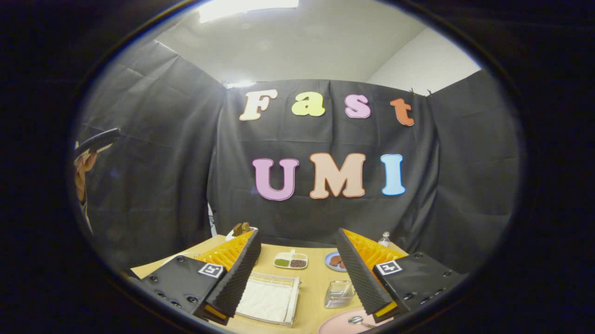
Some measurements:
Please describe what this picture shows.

A fisheye view shows a two-jawed gripper over a table holding several small items, with black curtains behind bearing large colourful letters.

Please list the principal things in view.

Gripper jaws, table, divided dish, folded white cloth, blue-rimmed plate, black curtains, colourful letters

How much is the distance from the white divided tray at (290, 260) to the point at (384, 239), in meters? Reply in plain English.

~0.451 m

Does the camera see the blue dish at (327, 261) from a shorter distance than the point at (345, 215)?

yes

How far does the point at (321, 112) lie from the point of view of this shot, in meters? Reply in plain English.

0.952 m or so.

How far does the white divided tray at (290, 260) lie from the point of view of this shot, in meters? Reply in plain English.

Estimated at 0.610 m.

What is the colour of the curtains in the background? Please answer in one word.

Black

